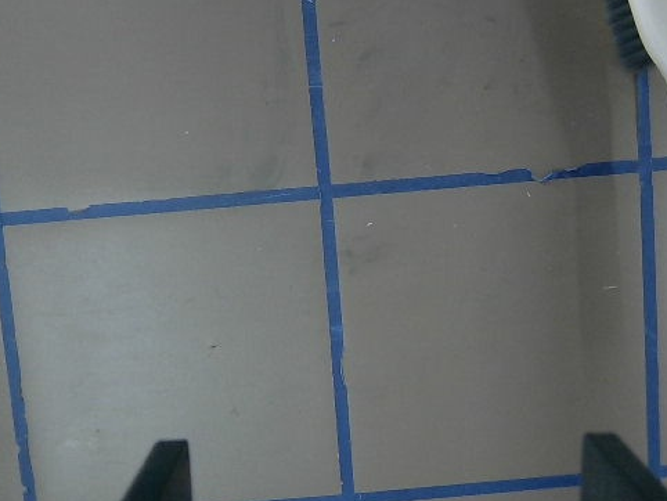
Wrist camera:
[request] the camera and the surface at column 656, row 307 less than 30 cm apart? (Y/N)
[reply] N
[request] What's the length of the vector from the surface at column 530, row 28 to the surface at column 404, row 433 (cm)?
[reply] About 32.0 cm.
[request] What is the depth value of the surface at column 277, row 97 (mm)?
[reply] Looks like 464 mm.
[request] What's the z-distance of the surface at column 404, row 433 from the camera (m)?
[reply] Depth: 0.503 m.
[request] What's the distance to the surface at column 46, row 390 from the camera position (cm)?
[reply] Its depth is about 49.7 cm.
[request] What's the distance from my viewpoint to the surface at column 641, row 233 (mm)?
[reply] It's roughly 480 mm from the lens.
